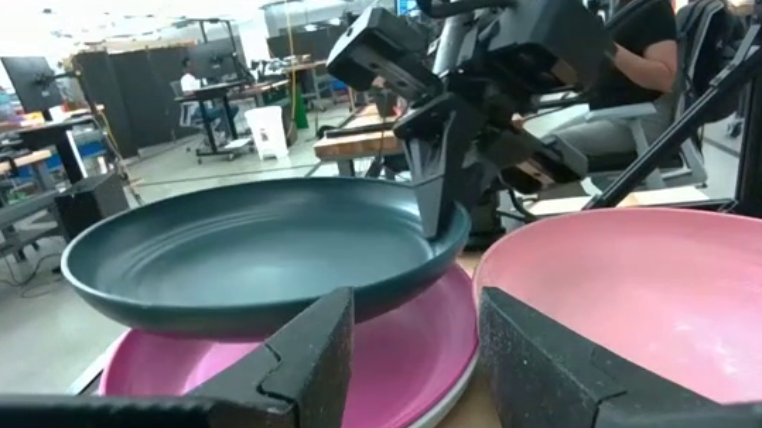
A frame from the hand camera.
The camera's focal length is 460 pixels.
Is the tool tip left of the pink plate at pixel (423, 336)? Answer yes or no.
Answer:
yes
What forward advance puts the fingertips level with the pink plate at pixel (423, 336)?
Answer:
approx. 12.0 centimeters
